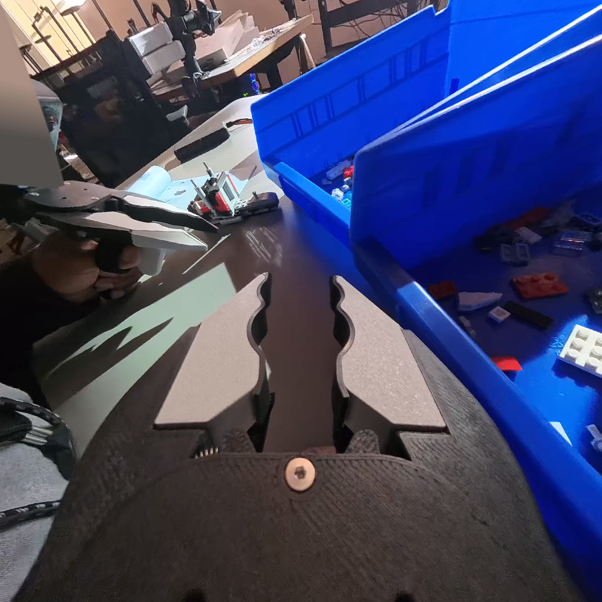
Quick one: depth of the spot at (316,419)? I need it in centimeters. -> 16.4cm, roughly.
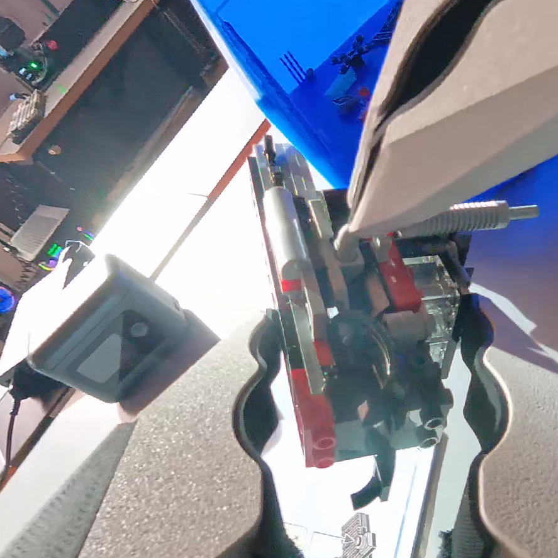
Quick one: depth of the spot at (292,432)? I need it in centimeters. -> 22.6cm, roughly.
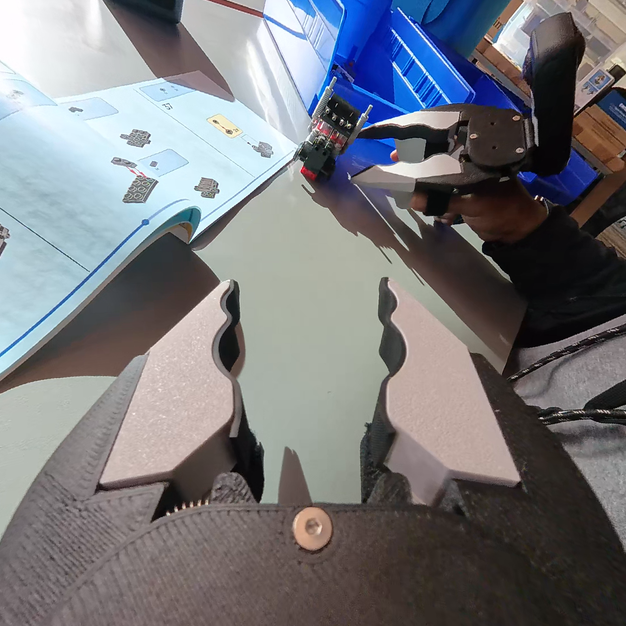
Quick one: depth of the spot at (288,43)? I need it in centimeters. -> 42.4cm, roughly.
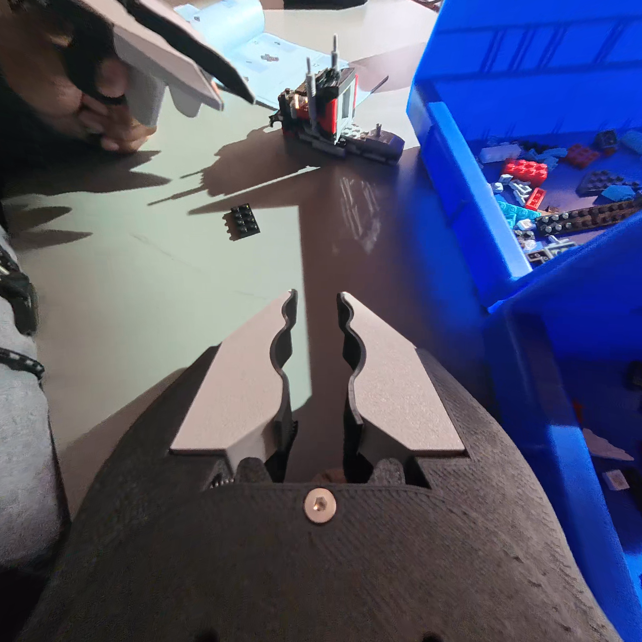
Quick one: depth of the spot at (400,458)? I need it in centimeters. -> 6.4cm, roughly.
